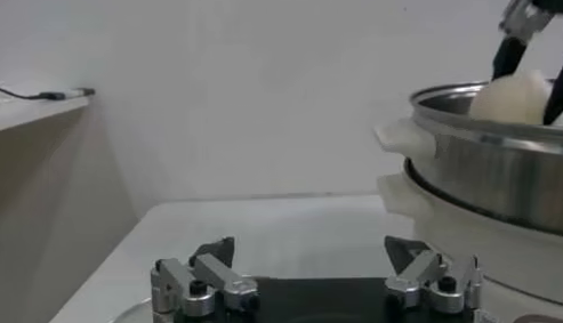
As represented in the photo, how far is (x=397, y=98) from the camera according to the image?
2.090 ft

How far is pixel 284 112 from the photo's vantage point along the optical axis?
655mm

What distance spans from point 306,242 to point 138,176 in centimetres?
35.6

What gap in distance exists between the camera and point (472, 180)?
27.7cm

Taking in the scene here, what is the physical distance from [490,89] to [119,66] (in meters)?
0.58

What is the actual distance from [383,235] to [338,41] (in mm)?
319

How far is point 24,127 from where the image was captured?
0.69 meters

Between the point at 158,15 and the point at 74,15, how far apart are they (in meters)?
0.14

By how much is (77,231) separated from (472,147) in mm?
735

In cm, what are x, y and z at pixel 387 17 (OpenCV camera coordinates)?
(17.3, -23.3, 59.9)

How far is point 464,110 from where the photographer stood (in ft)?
1.43

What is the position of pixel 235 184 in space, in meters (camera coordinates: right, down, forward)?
(-0.084, 0.042, 0.700)

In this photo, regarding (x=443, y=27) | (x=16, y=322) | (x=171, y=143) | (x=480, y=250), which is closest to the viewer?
(x=480, y=250)

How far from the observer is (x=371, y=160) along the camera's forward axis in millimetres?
672

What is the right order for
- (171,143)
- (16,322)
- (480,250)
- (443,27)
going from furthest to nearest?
(16,322), (171,143), (443,27), (480,250)

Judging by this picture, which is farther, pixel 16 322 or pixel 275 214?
pixel 16 322

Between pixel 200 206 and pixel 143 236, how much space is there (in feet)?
0.40

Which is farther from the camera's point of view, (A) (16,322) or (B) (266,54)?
(A) (16,322)

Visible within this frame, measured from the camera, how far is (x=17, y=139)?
2.281 feet

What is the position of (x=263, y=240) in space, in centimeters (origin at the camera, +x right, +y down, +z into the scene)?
(-2.6, 11.5, 55.4)

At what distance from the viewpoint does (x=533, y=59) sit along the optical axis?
603mm

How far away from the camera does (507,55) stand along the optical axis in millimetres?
345

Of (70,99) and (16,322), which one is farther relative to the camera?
(16,322)
